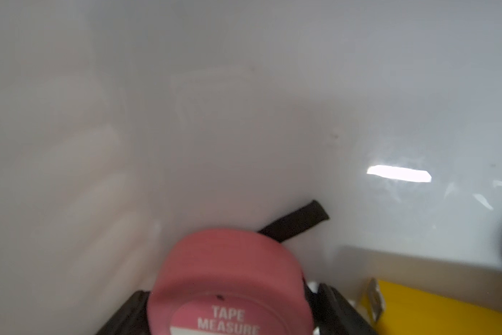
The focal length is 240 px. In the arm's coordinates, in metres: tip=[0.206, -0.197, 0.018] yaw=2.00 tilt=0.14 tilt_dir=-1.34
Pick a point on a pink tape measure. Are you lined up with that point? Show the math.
Pink tape measure: pixel (229, 312)
Where the gripper would land: (236, 300)
Error right in the image ≈ 0.001 m
Error up in the image ≈ 0.016 m (measured in the arm's xy plane; from this camera angle, the point appears below the landing spot)
Image right, in the arm's axes = (cos(yaw), sin(yaw)) = (cos(2.00), sin(2.00)) = (-0.416, 0.909)
Image up, in the arm's axes = (-sin(yaw), cos(yaw)) = (-0.909, -0.416)
Move = error right × image right + error up × image up = 0.001 × (-0.416, 0.909) + 0.016 × (-0.909, -0.416) = (-0.015, -0.006) m
New position = tip + move = (0.206, -0.197) + (-0.015, -0.006) = (0.191, -0.203) m
Distance to move = √((-0.015)² + (-0.006)²) = 0.016 m
Lined up (within 0.02 m)? 0.016 < 0.02, so yes
